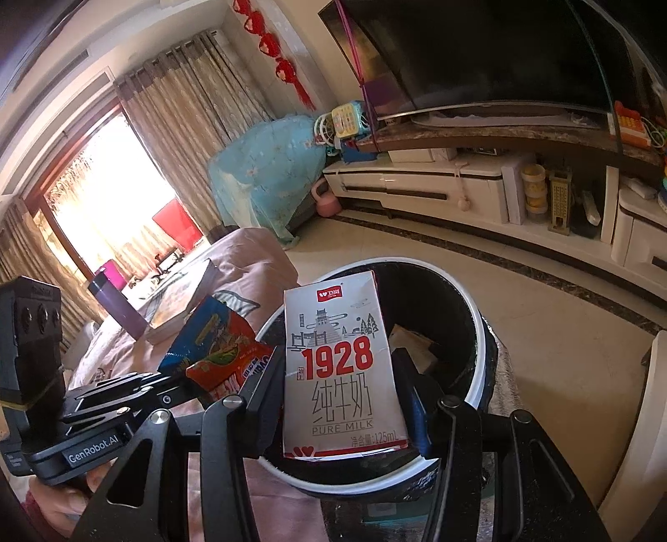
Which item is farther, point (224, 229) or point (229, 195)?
point (224, 229)

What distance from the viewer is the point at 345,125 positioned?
1.193 meters

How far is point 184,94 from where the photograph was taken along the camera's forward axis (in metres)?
1.480

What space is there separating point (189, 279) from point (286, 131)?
4.596 ft

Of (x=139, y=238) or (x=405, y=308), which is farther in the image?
(x=139, y=238)

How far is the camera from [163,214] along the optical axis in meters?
2.687

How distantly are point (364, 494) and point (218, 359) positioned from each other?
11.2 cm

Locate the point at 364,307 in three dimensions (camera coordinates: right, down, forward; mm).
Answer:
(12, 10, 115)

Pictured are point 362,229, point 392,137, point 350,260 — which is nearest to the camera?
point 392,137

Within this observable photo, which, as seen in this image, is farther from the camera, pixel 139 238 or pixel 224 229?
pixel 139 238

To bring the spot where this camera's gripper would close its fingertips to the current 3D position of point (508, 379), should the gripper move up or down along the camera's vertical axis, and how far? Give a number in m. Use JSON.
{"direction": "down", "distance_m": 0.124}

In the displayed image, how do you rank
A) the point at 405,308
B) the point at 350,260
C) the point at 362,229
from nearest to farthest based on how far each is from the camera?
1. the point at 405,308
2. the point at 350,260
3. the point at 362,229

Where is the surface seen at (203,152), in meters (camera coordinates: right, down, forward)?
(-1.194, -1.177, 1.830)

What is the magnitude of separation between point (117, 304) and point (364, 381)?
632 mm

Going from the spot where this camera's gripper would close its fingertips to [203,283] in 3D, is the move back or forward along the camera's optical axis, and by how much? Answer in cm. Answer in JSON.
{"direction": "forward", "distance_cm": 31.0}

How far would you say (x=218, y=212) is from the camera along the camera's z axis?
6.896ft

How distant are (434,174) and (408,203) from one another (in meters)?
0.242

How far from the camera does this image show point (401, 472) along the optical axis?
0.101 metres

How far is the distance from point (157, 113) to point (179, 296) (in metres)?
2.194

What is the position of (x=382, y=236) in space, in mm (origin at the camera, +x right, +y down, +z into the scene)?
(215, -235, 1208)

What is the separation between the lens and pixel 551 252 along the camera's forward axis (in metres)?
0.630

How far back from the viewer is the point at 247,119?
6.232 feet

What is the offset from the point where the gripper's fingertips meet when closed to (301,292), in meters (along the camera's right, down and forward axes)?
(-0.020, -0.033, 0.001)

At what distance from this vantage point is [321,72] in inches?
48.33

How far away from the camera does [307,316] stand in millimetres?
120

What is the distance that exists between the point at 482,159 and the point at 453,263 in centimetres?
40.4

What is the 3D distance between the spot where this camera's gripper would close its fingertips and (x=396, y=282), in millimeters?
119
